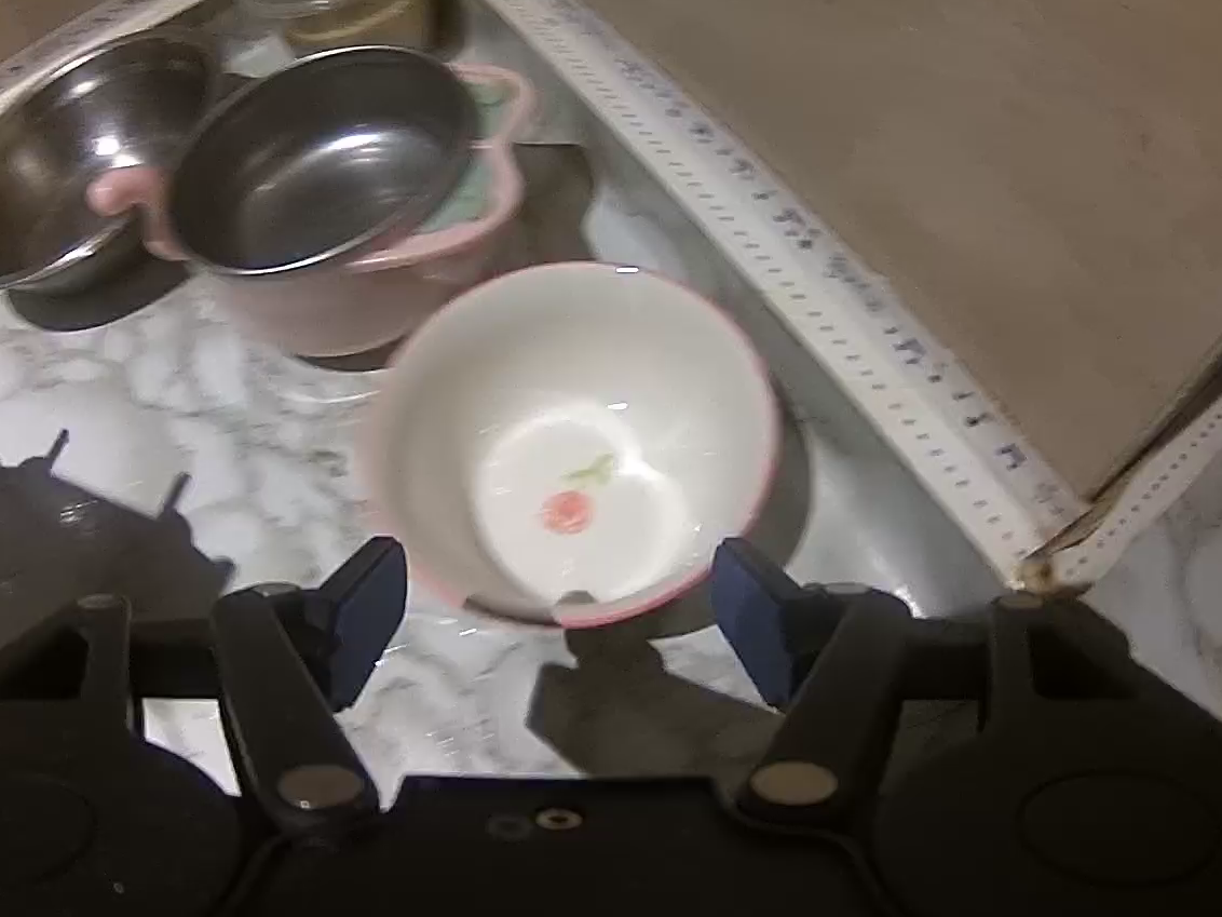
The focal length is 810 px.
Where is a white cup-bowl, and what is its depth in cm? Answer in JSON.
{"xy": [579, 430], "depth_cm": 28.2}
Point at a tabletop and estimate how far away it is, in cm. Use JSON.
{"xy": [147, 408], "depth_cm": 31.5}
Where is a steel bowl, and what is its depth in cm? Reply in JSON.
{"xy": [71, 171], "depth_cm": 40.3}
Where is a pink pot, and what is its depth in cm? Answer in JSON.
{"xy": [341, 203], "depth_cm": 31.8}
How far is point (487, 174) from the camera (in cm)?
26.7
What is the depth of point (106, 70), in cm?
39.9
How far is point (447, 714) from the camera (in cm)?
23.5
